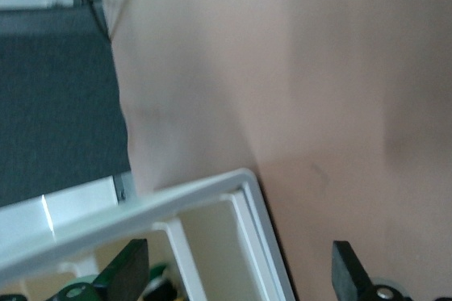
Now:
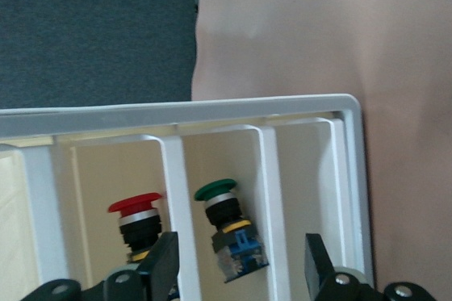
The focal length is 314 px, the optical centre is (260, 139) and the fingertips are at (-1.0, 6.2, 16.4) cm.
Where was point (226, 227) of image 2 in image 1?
out of view
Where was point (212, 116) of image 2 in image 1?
[117, 232]
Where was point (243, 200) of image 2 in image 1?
[174, 279]
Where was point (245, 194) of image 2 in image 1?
[174, 275]
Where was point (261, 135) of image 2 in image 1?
[168, 230]
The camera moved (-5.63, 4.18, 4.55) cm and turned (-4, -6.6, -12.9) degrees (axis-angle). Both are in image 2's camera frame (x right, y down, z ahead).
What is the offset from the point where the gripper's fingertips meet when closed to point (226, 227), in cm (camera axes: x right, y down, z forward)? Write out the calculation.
In image 1: out of view, so can't triangulate
Estimated depth ≈ 24.5 cm
Right of the camera = (x - centre x) * depth / focal length = (226 - 260) * 24.5 / 314 = -2.7 cm
Down from the camera = (y - centre y) * depth / focal length = (227 - 139) * 24.5 / 314 = 6.9 cm
Offset = (right, down, depth) - fingertips = (-2.7, 6.9, 24.5) - (-1.0, 6.2, 16.4) = (-1.7, 0.7, 8.1) cm
Would closing now pinch that exact spot? no
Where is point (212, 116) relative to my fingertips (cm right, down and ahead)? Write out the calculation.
In image 1: (117, 232)
Lens distortion: small
Corrected for the turn = (117, 232) rotated by (4, 6.6, 12.9) degrees = (147, 177)
Parallax in x = 147 - 212 = -65 px
Pixels from centre = 147 - 260 = -113 px
Depth = (focal length * move right - pixels from centre * move ahead) / parallax = (314 * (-5.63) - (-113) * 4.55) / (-65) = (-1767.82 - (-514.15)) / (-65) = -1253.67 / (-65) = 19.3 cm
Right of the camera = (x - centre x) * depth / focal length = (212 - 260) * 19.3 / 314 = -3.0 cm
Down from the camera = (y - centre y) * depth / focal length = (116 - 139) * 19.3 / 314 = -1.4 cm
Offset = (right, down, depth) - fingertips = (-3.0, -1.4, 19.3) - (-1.0, 6.2, 16.4) = (-2.0, -7.6, 2.9) cm
Would closing now pinch that exact spot? no
